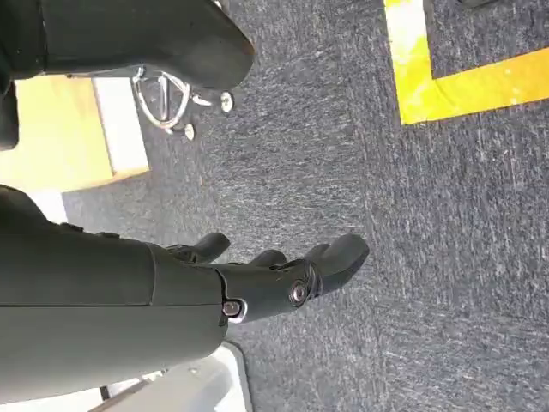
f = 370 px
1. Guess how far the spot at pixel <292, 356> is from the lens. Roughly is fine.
973 mm
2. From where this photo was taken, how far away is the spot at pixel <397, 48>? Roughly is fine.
602 mm
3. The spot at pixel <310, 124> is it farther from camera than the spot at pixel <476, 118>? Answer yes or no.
yes
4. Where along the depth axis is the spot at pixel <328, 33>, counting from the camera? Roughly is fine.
688 mm
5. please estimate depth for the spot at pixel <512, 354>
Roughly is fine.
575 mm
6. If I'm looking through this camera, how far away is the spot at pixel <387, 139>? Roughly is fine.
651 mm
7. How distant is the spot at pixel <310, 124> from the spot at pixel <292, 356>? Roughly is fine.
600 mm
